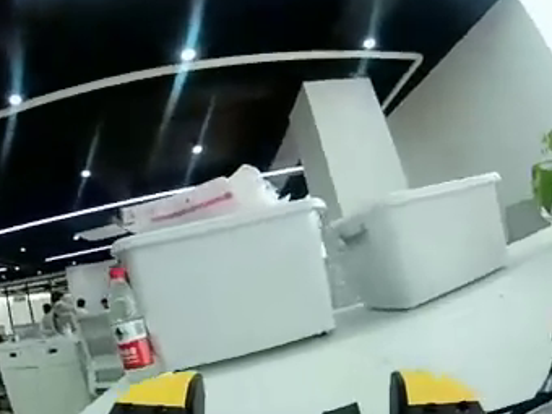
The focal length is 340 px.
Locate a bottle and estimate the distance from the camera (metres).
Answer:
[130, 330], 0.551 metres

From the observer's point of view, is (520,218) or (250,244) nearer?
(250,244)

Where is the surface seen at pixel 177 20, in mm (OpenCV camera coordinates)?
(-777, -1430, 2295)

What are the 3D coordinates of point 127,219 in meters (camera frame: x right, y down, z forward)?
(-0.331, 0.028, 0.715)

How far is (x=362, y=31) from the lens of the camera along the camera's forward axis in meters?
2.766

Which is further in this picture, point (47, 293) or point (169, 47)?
point (47, 293)

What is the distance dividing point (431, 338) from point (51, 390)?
2.604m

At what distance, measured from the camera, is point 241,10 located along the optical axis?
7.674 feet

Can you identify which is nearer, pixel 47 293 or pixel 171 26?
pixel 171 26

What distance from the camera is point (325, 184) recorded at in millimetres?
3059

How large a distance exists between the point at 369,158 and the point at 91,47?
2.582 metres

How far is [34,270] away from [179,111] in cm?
390.3

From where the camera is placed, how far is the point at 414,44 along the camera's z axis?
9.735 feet

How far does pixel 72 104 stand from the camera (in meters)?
2.783

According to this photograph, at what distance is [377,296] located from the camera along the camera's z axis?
2.416 feet

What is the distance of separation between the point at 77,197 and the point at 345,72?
394.0 centimetres

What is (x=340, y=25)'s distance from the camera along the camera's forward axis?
2.661 metres

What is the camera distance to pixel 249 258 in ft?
2.064
